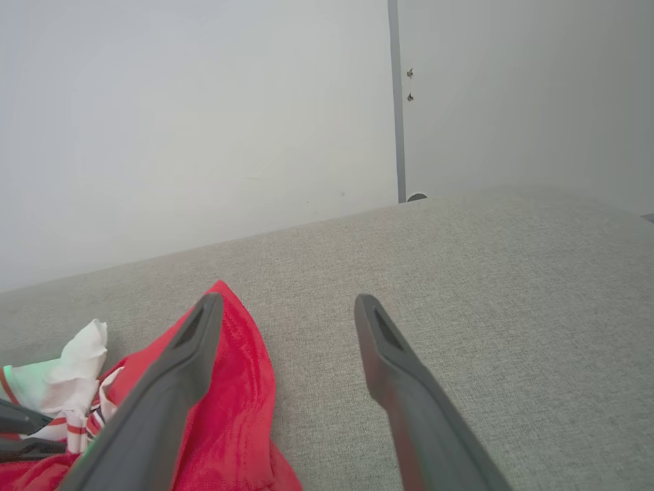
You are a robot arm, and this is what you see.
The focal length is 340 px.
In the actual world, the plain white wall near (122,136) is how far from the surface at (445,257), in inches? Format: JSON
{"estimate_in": 20.0}
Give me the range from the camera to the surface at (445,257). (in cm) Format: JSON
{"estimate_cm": 31.3}
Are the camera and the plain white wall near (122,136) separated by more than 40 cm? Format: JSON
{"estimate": true}
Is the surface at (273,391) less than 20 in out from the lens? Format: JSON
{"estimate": true}
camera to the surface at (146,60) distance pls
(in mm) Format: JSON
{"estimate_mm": 469}
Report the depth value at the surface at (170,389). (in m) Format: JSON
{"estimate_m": 0.073}
